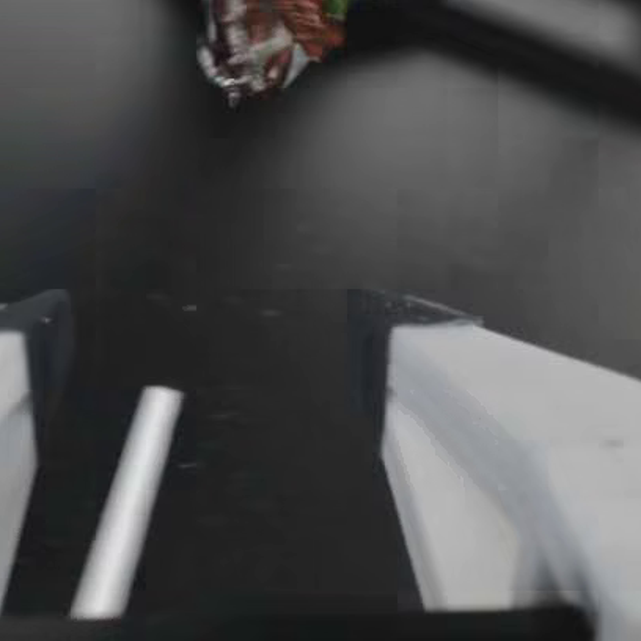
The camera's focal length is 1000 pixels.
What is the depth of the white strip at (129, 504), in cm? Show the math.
True size ≈ 1.5 cm
Opposite edges: (107, 498), (152, 512)
Size in pixels = sqrt((152 - 107)^2 + (512 - 498)^2) = 47 px
Distance = focal length * true size / size in pixels = 1000 * 1.5 / 47 = 31.9 cm
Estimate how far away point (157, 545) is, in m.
0.320
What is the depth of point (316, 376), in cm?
39.1
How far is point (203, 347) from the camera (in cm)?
38.5
